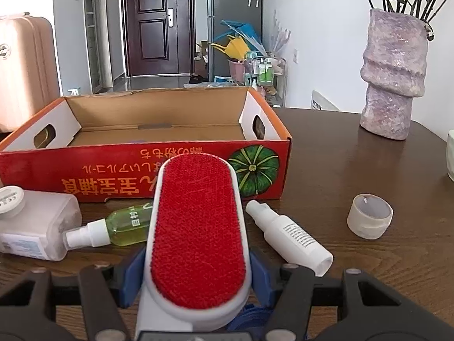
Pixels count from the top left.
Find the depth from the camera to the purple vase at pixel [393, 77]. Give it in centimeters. 40.1 cm
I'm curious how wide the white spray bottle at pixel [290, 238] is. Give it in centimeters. 2.9 cm
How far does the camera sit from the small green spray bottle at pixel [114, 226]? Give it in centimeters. 23.6 cm
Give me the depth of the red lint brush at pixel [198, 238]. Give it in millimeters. 134 mm
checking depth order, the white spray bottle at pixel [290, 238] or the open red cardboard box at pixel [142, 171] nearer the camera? The white spray bottle
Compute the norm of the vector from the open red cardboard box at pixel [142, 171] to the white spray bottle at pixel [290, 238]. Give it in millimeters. 153 mm
